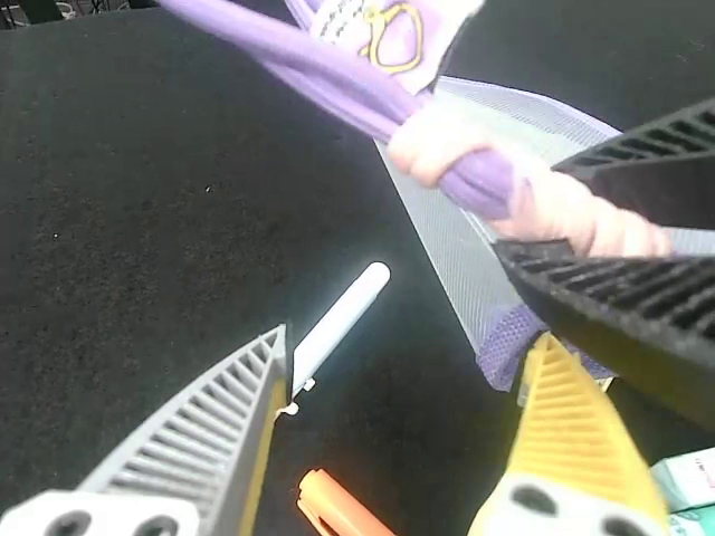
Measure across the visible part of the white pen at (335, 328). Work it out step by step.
Physical span ≈ 1.4 cm
Endpoints: (321, 318), (346, 336)
Span in pixels = sqrt((346 - 321)^2 + (336 - 318)^2) = 31 px
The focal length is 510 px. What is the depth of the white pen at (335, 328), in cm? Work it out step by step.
Distance = focal length * physical span / span in pixels = 510 * 1.4 / 31 = 23.0 cm
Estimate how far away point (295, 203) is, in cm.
28.3
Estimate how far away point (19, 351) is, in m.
0.228
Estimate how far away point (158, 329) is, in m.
0.234
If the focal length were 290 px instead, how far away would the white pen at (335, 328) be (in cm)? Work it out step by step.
Distance = focal length * physical span / span in pixels = 290 * 1.4 / 31 = 13.1 cm
